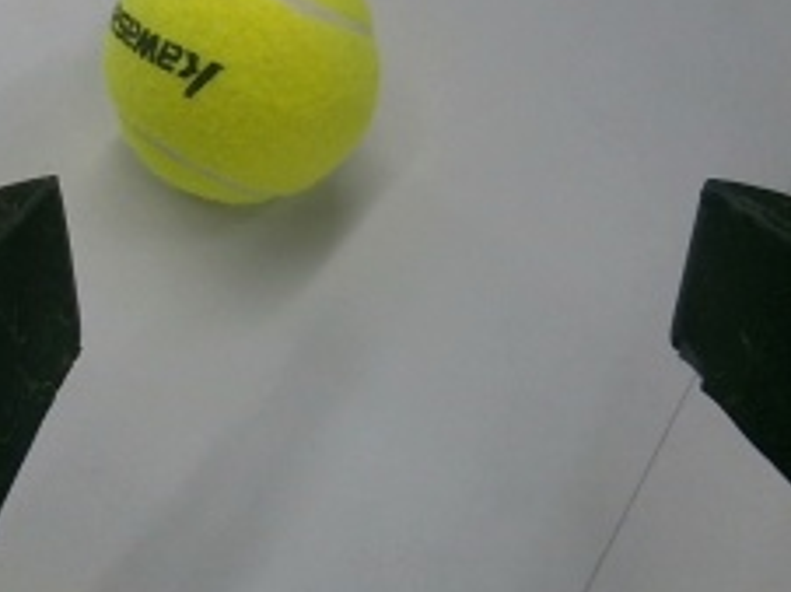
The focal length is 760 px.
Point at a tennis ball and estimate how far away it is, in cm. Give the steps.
Location: (239, 57)
Opposite edges: (106, 61), (376, 61)
Apparent span = 376 - 106 = 270 px
Physical span ≈ 6.1 cm
Distance = focal length · physical span / apparent span = 760 · 6.1 / 270 = 17.2 cm
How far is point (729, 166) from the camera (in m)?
0.252
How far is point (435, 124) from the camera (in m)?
0.236
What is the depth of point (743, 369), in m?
0.088
